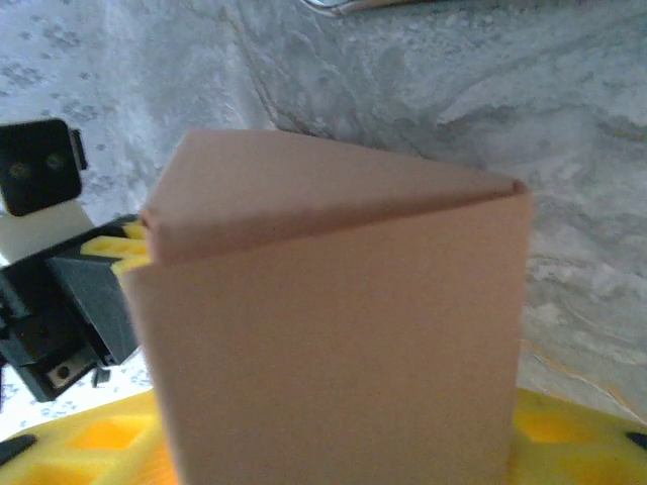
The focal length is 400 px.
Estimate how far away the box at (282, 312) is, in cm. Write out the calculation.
Real span: about 4.9 cm
Opposite edges: (127, 298), (520, 335)
Span in the image = sqrt((520 - 127)^2 + (335 - 298)^2) = 395 px
Depth = focal length * real span / span in the image = 400 * 4.9 / 395 = 5.0 cm
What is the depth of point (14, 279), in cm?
17.2
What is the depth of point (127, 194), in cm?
58.8
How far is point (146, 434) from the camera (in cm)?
6.5
